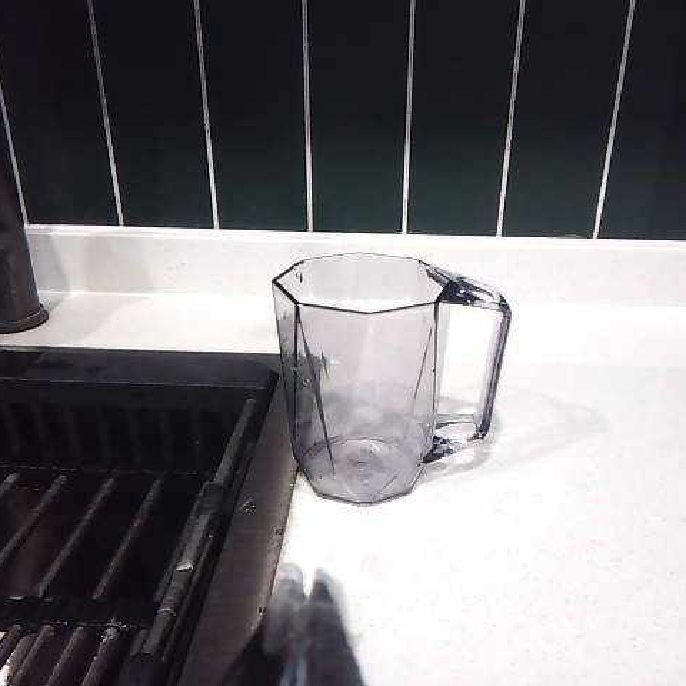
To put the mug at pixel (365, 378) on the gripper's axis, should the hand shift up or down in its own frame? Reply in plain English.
In the end effector's frame, the vertical direction toward the mug at pixel (365, 378) is down.
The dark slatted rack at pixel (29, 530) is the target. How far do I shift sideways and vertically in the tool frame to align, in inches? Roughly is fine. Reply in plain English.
The in-plane displacement from the gripper axis to the dark slatted rack at pixel (29, 530) amounts to 8in to the left and 8in down.
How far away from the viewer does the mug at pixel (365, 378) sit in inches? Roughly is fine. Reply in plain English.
About 11in from the camera.
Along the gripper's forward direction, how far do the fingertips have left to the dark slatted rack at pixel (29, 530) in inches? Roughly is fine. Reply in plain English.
About 8in along the axis.
